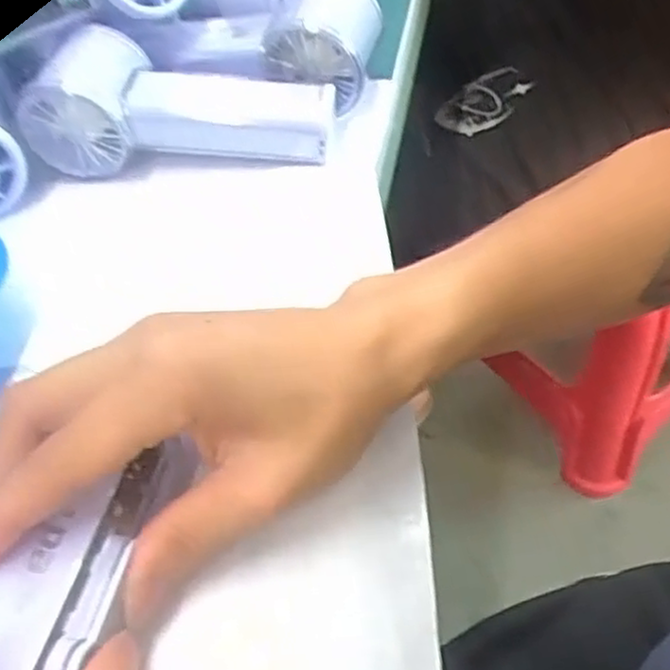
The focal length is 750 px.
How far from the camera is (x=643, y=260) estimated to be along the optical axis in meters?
0.30

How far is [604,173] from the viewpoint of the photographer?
0.32 metres

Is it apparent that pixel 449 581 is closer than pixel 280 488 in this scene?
No

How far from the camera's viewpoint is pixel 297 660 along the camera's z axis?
0.24 metres

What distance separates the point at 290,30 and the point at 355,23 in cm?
7.3

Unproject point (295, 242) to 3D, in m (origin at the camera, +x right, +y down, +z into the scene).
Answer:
(-0.022, -0.052, 0.429)

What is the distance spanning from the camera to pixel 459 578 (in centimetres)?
101.9

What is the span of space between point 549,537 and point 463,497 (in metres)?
0.13

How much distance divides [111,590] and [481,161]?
0.56 m

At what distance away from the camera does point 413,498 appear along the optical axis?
283mm

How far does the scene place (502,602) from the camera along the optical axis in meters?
1.01

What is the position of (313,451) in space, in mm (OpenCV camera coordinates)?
(-6, 35, 224)

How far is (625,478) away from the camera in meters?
1.01

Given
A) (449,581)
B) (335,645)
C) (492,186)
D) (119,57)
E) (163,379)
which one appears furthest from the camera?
(449,581)

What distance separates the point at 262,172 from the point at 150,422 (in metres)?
0.20

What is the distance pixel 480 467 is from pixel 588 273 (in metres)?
0.77

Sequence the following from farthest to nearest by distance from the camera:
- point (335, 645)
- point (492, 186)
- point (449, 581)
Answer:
1. point (449, 581)
2. point (492, 186)
3. point (335, 645)

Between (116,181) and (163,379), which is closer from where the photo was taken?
(163,379)

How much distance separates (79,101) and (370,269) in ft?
0.60

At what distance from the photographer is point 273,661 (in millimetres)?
240

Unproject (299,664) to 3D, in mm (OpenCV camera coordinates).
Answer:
(-11, 105, 242)

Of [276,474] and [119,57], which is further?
[119,57]

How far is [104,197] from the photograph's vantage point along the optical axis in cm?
39.7
